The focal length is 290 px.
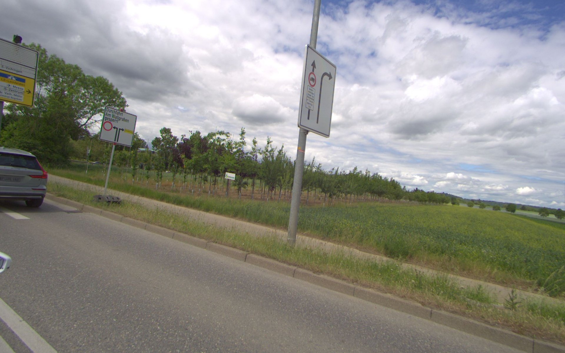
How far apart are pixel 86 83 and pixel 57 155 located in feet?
29.2

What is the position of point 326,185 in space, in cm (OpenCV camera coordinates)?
(427, 9, 2925)

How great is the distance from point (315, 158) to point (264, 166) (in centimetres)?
884

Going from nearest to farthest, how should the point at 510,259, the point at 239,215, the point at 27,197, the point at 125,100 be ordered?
the point at 27,197, the point at 510,259, the point at 239,215, the point at 125,100

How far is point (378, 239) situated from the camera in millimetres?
12026

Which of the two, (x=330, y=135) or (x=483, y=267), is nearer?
(x=330, y=135)

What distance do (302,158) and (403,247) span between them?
20.5 metres

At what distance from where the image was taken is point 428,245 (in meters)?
11.2

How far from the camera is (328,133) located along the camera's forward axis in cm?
666

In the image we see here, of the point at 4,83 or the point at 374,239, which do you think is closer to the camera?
the point at 374,239

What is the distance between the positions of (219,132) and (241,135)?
328cm

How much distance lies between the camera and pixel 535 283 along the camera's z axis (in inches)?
355

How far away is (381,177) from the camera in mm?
60870

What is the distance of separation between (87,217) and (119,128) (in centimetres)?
286

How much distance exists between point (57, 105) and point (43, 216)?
30046 mm

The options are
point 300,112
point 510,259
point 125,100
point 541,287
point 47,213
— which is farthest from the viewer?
point 125,100

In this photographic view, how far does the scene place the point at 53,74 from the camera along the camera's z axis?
1326 inches

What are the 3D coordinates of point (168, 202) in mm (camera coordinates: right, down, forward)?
(-7212, 1075, 18189)

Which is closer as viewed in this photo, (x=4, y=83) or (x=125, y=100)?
(x=4, y=83)

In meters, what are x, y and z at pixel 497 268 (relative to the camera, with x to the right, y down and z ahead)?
(7.10, 2.68, 9.66)

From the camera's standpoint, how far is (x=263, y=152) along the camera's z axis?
2968cm

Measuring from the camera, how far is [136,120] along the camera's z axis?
9.50 metres

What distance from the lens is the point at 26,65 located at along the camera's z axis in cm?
1822
